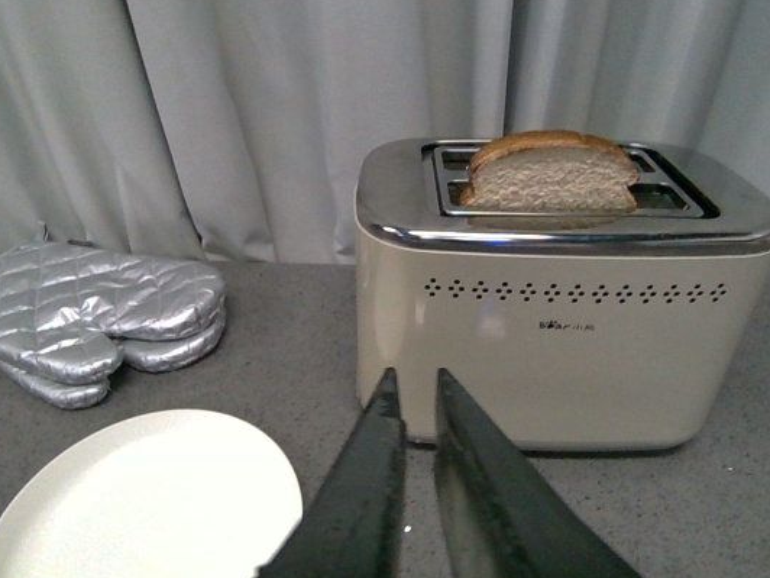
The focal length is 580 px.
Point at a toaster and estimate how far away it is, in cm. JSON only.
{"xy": [565, 319], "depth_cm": 33.9}
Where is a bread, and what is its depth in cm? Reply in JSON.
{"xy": [553, 176], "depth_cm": 33.1}
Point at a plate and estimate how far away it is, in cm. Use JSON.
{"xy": [145, 509], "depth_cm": 37.8}
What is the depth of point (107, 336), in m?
0.49
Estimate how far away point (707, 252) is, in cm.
31.7
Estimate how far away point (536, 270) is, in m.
0.32
